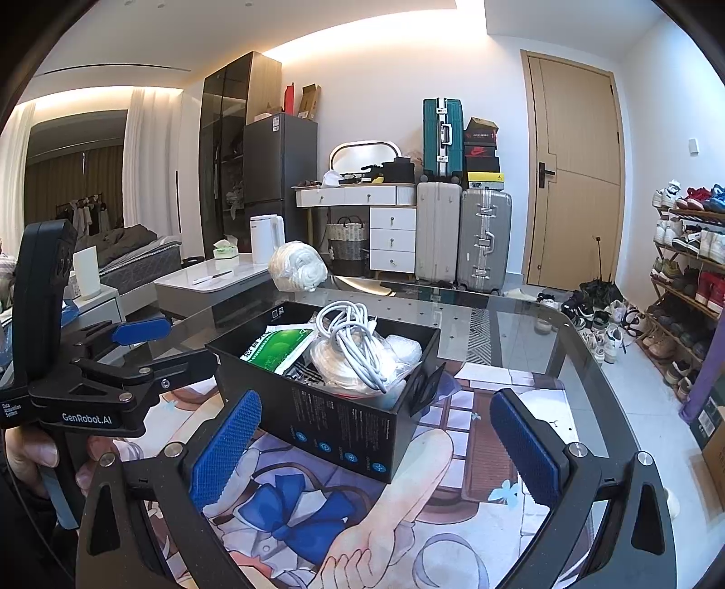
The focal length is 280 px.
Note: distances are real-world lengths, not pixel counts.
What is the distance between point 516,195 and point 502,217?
561 millimetres

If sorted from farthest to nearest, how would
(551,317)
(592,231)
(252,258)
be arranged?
1. (592,231)
2. (252,258)
3. (551,317)

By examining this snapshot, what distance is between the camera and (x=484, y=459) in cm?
19.0

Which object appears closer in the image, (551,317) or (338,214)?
(551,317)

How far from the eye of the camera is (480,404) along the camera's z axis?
0.829 feet

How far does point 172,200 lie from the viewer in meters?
2.548

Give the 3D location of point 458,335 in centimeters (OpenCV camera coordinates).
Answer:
(12.3, 3.3, 40.4)

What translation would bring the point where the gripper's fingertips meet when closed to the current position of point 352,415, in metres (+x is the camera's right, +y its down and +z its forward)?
(-0.016, 0.026, 0.034)

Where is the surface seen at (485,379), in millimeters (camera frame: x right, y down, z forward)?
(124, 75, 293)

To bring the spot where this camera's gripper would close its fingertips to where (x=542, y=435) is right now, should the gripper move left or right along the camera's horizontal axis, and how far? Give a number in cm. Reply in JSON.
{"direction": "right", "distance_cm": 5.0}

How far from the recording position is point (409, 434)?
196mm

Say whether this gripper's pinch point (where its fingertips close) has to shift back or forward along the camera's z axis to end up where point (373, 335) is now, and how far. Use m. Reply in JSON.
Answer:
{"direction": "forward", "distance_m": 0.088}

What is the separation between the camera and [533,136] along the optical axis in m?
1.650

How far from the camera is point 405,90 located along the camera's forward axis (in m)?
1.817

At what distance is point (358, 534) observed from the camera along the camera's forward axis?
135 millimetres

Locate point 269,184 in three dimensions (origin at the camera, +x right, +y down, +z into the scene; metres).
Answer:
(-0.913, -1.102, 2.068)

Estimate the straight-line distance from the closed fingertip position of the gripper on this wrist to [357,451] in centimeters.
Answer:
7.4

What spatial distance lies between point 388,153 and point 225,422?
244.0 centimetres

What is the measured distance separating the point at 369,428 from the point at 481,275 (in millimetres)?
1836

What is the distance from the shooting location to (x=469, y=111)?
5.692ft

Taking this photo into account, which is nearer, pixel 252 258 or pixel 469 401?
pixel 469 401

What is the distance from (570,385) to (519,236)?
214.4 cm

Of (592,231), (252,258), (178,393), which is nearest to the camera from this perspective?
(178,393)

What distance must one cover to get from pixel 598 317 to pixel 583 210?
1039 millimetres

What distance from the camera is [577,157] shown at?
5.152 feet

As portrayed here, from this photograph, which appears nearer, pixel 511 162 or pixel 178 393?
pixel 178 393

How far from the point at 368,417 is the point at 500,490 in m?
0.118
